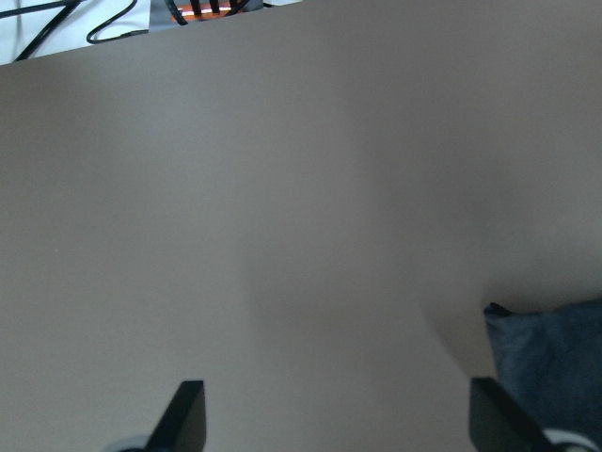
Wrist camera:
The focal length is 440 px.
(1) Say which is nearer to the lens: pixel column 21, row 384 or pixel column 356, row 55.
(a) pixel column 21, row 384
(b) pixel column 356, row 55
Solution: a
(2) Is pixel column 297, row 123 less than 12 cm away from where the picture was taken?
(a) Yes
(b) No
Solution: b
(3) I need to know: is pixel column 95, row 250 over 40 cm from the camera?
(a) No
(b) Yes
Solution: a
